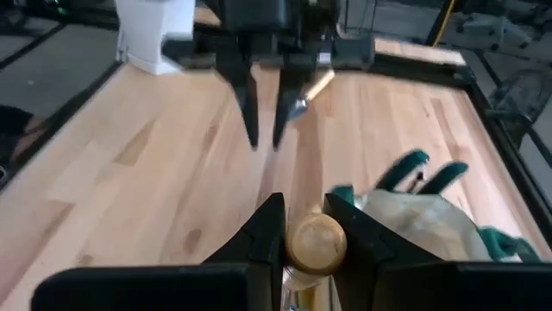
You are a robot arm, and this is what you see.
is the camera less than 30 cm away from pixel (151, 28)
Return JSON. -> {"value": false}
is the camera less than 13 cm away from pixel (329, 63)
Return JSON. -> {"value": false}
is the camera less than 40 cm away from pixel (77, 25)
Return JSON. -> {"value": false}
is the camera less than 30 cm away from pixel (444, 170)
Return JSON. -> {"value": true}
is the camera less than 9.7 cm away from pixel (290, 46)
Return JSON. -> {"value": false}
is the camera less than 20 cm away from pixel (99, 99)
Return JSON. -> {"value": false}
